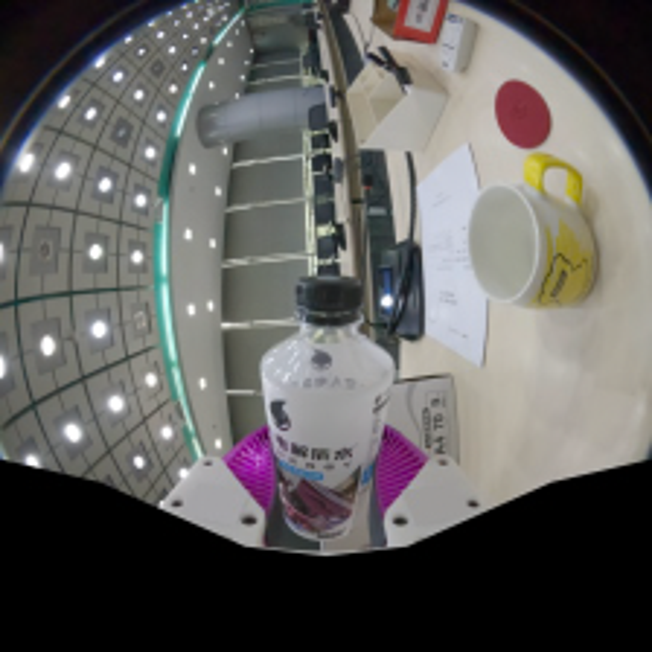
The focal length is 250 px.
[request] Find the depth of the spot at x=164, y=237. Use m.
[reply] 2.935 meters
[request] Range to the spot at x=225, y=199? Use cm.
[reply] 510.6 centimeters
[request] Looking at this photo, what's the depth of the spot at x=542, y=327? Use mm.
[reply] 169 millimeters
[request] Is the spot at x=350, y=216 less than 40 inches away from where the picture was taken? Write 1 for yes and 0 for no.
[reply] 0
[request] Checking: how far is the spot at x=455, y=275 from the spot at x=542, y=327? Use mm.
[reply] 186 millimeters
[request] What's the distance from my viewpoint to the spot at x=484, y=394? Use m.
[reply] 0.272 meters
